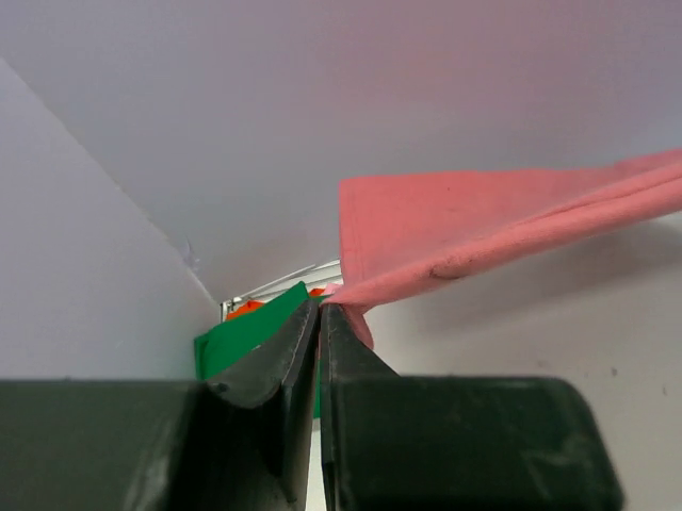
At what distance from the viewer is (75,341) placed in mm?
455

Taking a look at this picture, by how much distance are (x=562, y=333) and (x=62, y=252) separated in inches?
27.47

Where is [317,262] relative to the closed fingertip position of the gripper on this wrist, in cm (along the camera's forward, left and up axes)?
(68.2, 3.3, 1.6)

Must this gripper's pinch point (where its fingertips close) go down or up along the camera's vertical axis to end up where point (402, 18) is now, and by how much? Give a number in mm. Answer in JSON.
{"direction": "up", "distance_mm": 313}

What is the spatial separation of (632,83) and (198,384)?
31.52 inches

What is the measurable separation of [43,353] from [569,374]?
66.5 cm

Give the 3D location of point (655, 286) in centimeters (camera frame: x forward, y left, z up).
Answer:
(65.0, -50.4, -3.9)

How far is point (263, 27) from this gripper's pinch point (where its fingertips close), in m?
0.453

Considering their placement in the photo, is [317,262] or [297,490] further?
[317,262]

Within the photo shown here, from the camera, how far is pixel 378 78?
1.824 ft

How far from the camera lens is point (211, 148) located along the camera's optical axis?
59.9 cm

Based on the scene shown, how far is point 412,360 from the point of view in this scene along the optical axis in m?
0.679

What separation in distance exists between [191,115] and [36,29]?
0.180 m

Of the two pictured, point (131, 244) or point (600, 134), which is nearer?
point (131, 244)

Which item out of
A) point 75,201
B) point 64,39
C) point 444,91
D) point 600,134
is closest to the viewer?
point 64,39

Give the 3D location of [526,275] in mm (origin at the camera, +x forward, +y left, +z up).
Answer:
(720, -330, -23)

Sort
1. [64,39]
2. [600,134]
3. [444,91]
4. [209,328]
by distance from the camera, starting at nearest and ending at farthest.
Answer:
[64,39] < [444,91] < [600,134] < [209,328]

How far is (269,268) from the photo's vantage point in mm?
823

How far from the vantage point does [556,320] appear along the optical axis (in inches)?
25.89

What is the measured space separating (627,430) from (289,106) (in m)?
0.625

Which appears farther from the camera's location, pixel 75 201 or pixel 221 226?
pixel 221 226

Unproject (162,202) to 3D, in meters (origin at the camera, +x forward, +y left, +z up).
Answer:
(0.661, 0.277, 0.095)

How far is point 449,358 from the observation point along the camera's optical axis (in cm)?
66.5

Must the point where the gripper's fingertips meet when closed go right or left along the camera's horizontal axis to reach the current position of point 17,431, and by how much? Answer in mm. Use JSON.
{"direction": "left", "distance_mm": 19}

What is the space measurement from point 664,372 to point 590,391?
0.103m

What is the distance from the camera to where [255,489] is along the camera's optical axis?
55 millimetres

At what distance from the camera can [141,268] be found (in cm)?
62.8
